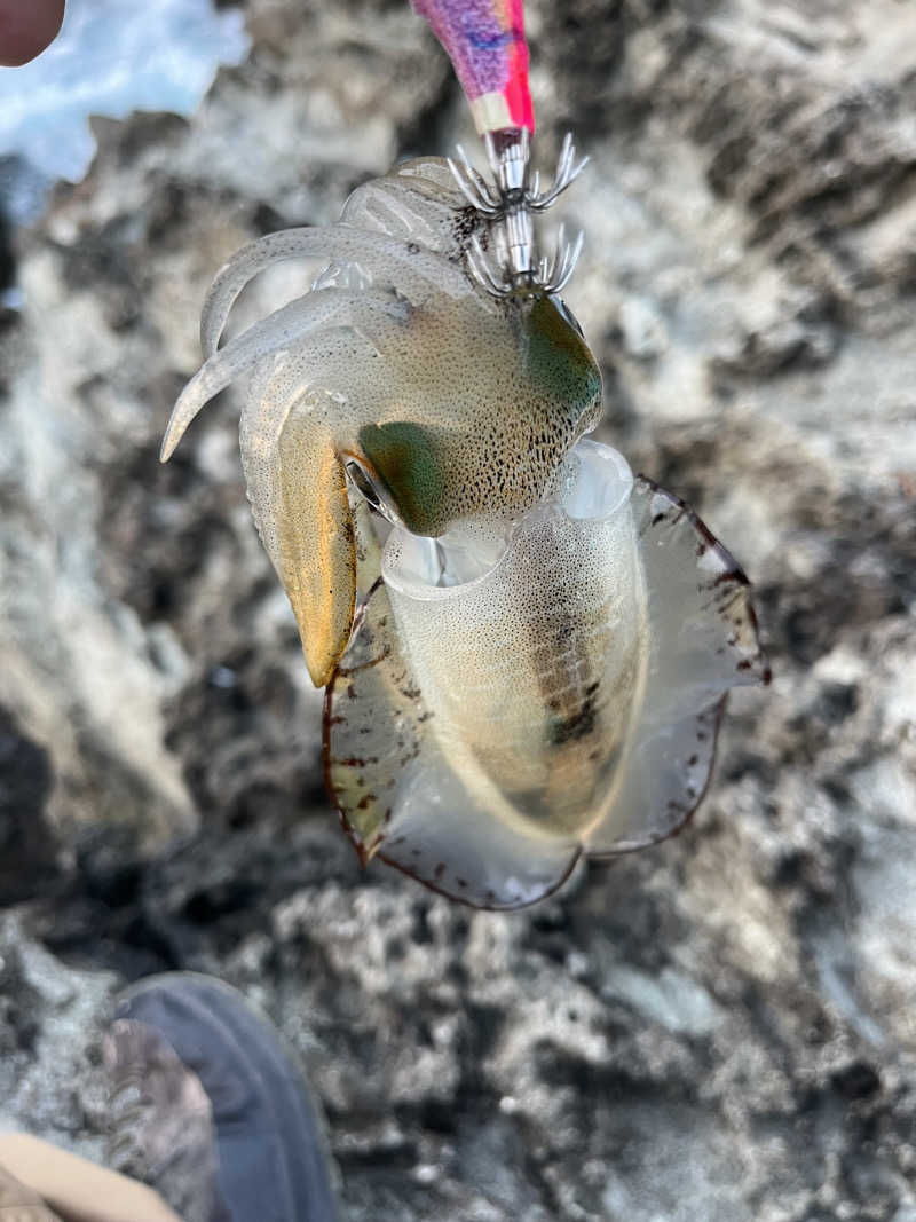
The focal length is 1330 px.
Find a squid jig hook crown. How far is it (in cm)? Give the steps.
Location: (518, 214)
Edges: (506, 128), (528, 291)
Size in pixels = sqrt((528 - 506)**2 + (291 - 128)**2) = 164 px
Actual size ~ 3.2 cm
Depth = focal length * actual size / size in pixels = 1330 * 3.2 / 164 = 26.0 cm
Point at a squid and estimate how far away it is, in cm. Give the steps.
Location: (474, 551)
Edges: (340, 221), (597, 857)
Size in pixels = sqrt((597 - 340)**2 + (857 - 221)**2) = 686 px
Actual size ~ 16.2 cm
Depth = focal length * actual size / size in pixels = 1330 * 16.2 / 686 = 31.4 cm
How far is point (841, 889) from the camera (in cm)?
46.0
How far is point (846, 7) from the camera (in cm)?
44.6
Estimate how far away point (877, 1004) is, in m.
0.45
